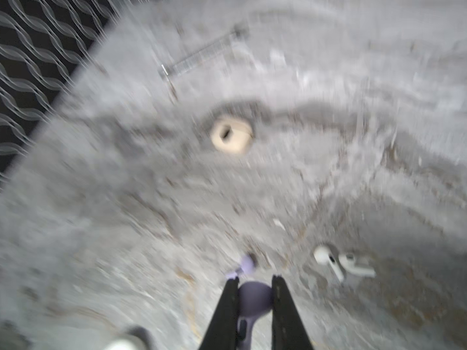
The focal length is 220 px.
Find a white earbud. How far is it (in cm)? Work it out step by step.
Pixel: (364, 271)
Endpoints: (339, 255), (370, 277)
Span in the image = sqrt((370 - 339)^2 + (277 - 255)^2) = 38 px
True span: about 3.3 cm
Distance from the camera = focal length * true span / span in the image = 220 * 3.3 / 38 = 19.1 cm
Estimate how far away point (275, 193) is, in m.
0.258
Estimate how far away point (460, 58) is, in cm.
26.6
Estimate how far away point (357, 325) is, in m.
0.188
